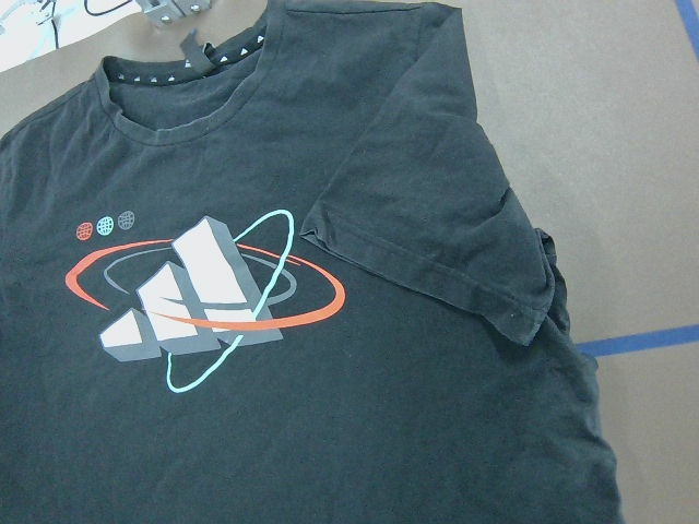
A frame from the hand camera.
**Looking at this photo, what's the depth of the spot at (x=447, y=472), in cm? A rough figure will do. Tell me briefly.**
Around 32 cm.

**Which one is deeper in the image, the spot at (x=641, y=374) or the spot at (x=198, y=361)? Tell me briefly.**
Farther: the spot at (x=198, y=361)

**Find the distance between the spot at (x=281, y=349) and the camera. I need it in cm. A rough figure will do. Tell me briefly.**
It's roughly 38 cm from the lens.

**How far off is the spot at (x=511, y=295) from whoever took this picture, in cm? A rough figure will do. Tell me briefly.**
The spot at (x=511, y=295) sits about 31 cm away.

